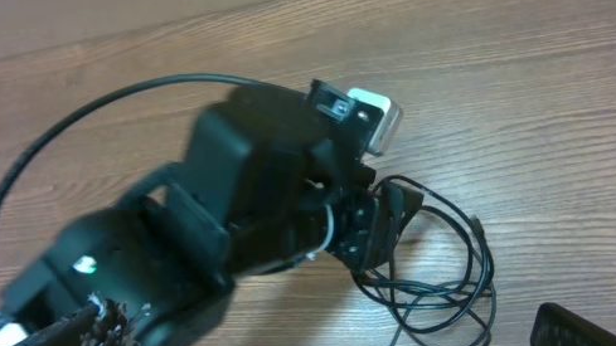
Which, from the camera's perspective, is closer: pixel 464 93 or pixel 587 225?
pixel 587 225

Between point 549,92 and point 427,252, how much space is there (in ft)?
0.826

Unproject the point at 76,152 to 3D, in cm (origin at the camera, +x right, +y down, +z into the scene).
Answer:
(-36.7, -3.2, 67.3)

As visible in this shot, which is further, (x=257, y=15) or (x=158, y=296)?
(x=257, y=15)

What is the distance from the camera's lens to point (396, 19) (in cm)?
57.3

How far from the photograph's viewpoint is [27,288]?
205mm

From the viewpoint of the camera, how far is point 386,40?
1.867 feet

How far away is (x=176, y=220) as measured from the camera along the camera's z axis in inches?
9.25

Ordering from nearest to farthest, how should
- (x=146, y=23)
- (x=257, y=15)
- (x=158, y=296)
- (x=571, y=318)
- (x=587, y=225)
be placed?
(x=571, y=318)
(x=158, y=296)
(x=587, y=225)
(x=257, y=15)
(x=146, y=23)

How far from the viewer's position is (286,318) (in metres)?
0.512

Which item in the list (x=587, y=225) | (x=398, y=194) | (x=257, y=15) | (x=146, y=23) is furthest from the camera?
(x=146, y=23)

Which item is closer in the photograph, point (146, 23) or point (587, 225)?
point (587, 225)

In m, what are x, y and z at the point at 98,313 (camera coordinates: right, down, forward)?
(-0.043, 0.029, 0.087)

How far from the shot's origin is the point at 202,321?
0.220 metres

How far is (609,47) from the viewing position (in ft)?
1.576

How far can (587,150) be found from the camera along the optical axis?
0.459m

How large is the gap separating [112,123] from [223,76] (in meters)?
0.210

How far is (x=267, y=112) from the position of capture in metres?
0.227

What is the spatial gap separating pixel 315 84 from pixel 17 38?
0.661 meters

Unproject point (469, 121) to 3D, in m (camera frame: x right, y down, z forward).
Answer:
(0.206, -0.066, 0.508)

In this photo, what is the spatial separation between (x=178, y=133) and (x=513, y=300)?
50.5cm

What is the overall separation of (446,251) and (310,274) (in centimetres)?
17.0

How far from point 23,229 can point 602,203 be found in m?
0.812
